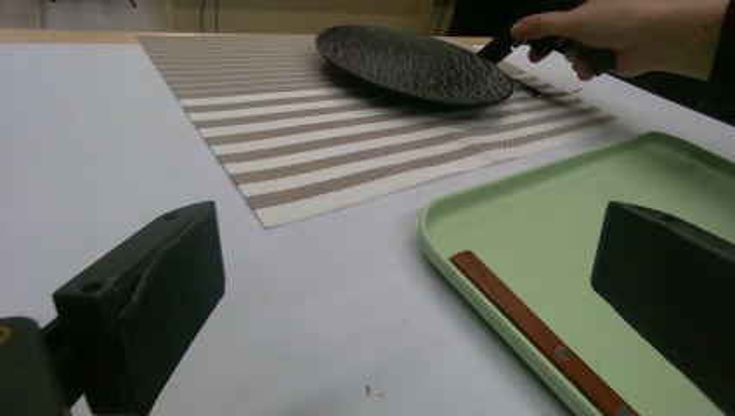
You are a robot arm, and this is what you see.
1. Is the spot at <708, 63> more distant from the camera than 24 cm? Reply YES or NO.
YES
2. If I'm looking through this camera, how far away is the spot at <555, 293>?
19.5 cm
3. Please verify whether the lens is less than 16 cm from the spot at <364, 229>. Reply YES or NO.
NO
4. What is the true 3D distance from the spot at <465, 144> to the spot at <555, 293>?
15.4 cm
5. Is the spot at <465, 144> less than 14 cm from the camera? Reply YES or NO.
NO
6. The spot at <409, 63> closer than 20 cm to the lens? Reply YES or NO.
NO
